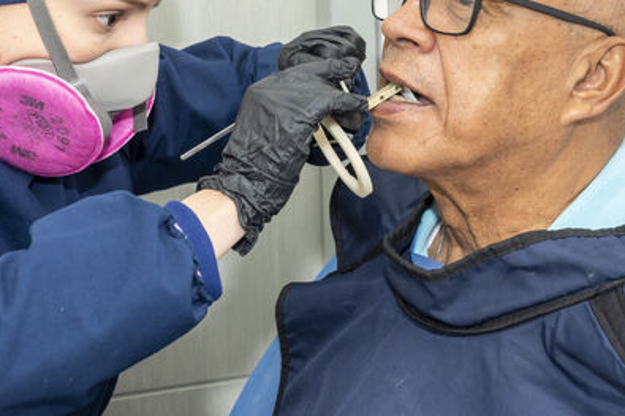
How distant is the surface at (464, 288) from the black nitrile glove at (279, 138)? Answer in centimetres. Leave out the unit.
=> 16
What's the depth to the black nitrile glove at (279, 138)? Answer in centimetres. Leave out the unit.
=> 98
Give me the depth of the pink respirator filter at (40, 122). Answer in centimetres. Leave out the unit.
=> 102
